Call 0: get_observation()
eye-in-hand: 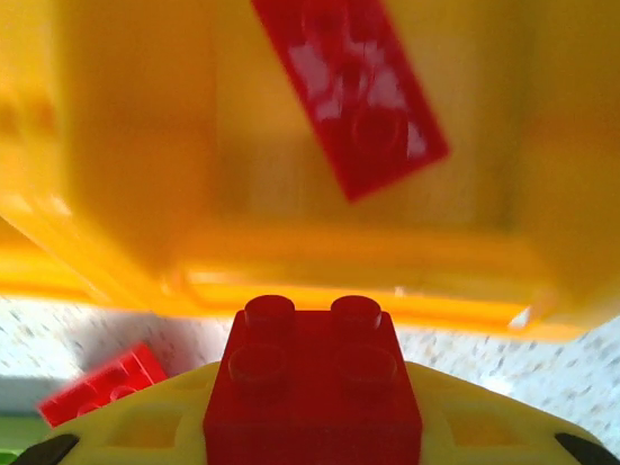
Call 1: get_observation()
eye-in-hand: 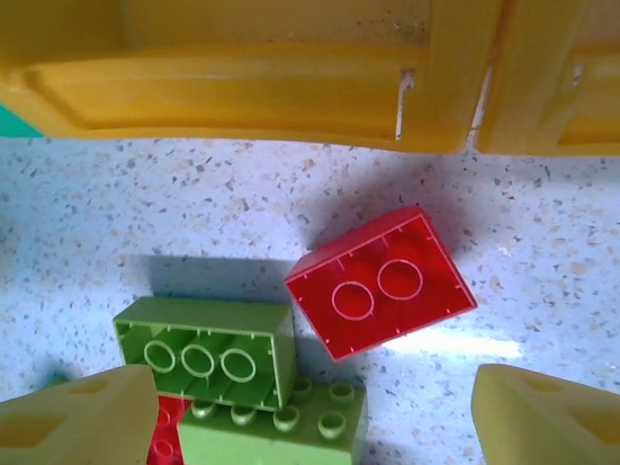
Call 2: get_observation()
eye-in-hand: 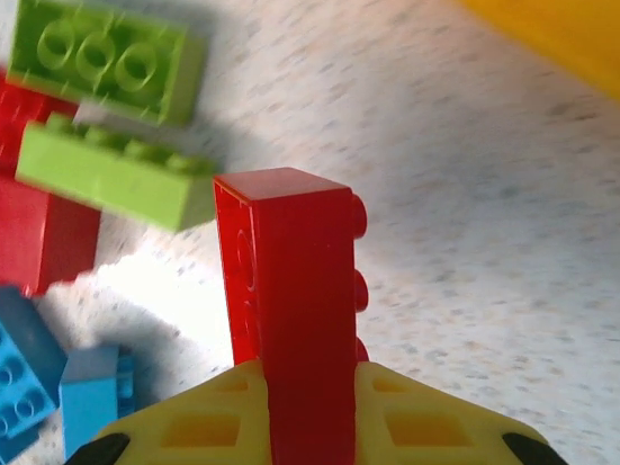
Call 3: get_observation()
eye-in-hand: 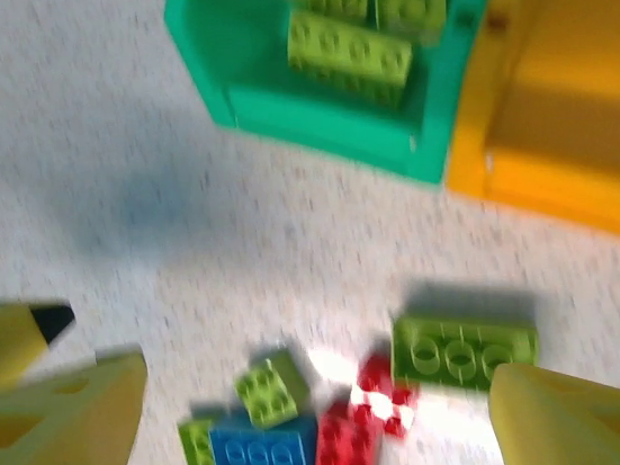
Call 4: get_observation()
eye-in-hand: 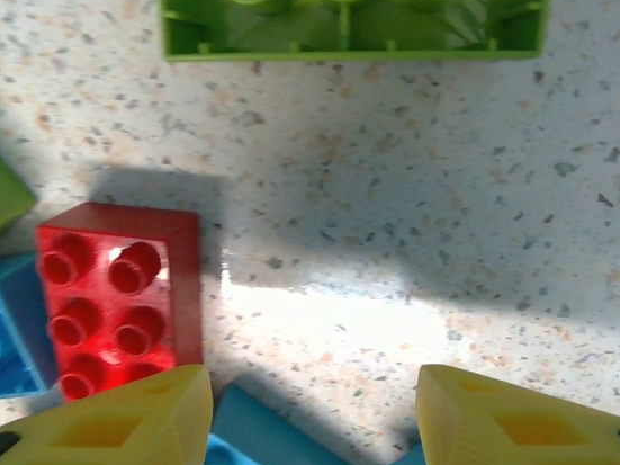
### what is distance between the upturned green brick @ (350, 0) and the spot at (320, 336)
Close to 8.2 centimeters.

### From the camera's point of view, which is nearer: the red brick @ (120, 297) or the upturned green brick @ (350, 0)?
The closer one is the upturned green brick.

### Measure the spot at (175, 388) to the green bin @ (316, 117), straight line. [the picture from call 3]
I'd say 21.8 centimeters.

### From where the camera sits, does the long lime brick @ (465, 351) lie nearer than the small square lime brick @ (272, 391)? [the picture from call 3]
yes

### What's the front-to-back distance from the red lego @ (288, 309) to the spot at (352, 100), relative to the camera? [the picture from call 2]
Estimated 7.7 centimeters.

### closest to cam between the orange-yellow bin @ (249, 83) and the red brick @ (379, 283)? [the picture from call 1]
The orange-yellow bin, by the look of it.

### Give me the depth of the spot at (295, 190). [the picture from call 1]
The camera is 15.1 centimeters from the spot at (295, 190).

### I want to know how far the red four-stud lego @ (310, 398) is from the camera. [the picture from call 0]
The red four-stud lego @ (310, 398) sits about 6.8 centimeters away.

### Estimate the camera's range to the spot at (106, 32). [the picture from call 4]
Looks like 9.9 centimeters.

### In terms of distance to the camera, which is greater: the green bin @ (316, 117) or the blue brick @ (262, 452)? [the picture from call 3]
My answer is the blue brick.

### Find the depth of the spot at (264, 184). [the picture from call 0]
Maybe 15.1 centimeters.

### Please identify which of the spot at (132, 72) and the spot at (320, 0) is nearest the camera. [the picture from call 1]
That's the spot at (132, 72).

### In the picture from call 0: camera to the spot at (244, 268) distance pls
About 11.8 centimeters from the camera.

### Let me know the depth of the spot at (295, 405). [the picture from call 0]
Estimated at 6.7 centimeters.

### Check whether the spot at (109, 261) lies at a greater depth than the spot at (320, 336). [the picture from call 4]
no

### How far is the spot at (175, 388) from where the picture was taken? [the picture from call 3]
I'd estimate 30.6 centimeters.

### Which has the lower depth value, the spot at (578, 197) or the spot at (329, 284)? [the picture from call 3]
Closer: the spot at (578, 197)

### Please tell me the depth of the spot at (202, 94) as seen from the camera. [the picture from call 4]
The depth is 10.1 centimeters.

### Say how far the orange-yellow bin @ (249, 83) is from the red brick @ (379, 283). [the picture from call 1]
About 6.7 centimeters.

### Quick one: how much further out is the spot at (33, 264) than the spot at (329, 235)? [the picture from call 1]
Just about 4.3 centimeters.

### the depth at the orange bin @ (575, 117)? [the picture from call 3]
About 18.7 centimeters from the camera.

